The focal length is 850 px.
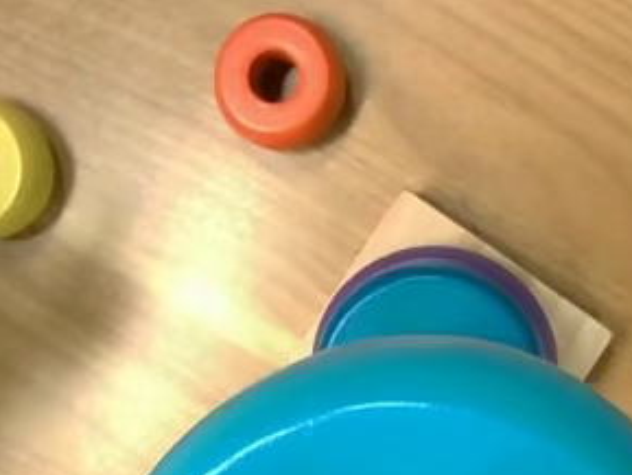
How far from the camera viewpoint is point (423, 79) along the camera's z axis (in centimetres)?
29.7

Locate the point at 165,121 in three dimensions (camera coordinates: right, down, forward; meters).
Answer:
(-0.052, -0.040, 0.315)

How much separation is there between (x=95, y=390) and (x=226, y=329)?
2.21 inches

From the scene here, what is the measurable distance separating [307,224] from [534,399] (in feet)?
0.77

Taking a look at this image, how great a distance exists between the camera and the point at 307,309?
30.4 cm

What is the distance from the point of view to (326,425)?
0.07 meters

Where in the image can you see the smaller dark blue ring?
(429, 311)

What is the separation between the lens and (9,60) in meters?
0.33

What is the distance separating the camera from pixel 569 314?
26.7 centimetres

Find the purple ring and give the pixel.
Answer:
(510,276)

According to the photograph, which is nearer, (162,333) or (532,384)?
(532,384)

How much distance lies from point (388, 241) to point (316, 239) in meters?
0.03

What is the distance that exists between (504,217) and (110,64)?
0.15 m

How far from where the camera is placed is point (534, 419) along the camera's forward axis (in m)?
0.07

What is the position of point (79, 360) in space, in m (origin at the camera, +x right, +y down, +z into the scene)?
(-0.087, 0.046, 0.322)

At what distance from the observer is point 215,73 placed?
29.4 centimetres

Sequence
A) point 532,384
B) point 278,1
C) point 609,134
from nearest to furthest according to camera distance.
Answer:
point 532,384
point 609,134
point 278,1

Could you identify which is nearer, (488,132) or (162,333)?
(488,132)

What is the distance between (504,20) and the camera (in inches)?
11.47
